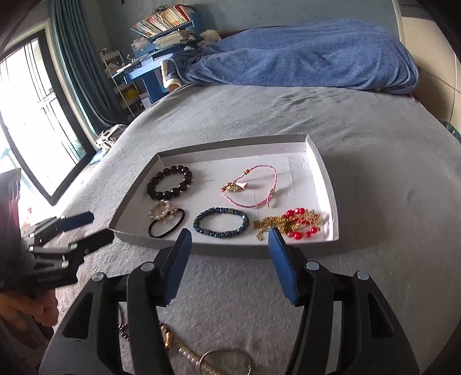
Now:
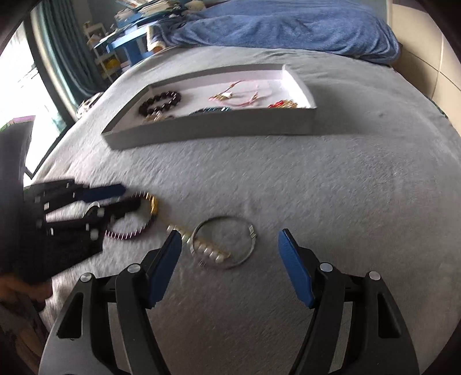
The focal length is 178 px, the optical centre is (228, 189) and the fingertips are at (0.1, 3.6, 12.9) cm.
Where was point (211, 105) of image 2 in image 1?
[224, 205]
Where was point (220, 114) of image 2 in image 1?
[232, 246]
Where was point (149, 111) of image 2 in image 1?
[158, 194]
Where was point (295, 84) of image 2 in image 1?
[320, 173]
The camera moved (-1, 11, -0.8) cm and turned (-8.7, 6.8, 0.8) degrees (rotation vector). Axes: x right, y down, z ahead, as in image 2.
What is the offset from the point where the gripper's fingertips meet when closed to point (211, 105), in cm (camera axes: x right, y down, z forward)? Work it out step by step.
Same point in image 1: (224, 205)
Lens distortion: too large to triangulate
Depth by eye ≈ 26.1 cm
Right of the camera ≈ -2.6 cm
Down from the camera ≈ -13.3 cm
From the fingertips = (right, down, depth) - fingertips = (-2.6, -13.3, 26.1) - (0.1, 3.6, 12.9) = (-2.7, -16.9, 13.2) cm
If I closed now, would that point be between the fingertips? no
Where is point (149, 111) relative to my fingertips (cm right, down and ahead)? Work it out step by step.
Same point in image 1: (158, 194)
Lens distortion: too large to triangulate
Depth by eye ≈ 27.2 cm
Right of the camera ≈ -14.0 cm
Down from the camera ≈ -13.9 cm
From the fingertips = (right, down, depth) - fingertips = (-14.0, -13.9, 27.2) - (0.1, 3.6, 12.9) = (-14.1, -17.5, 14.3) cm
If I closed now, would that point be between the fingertips? no
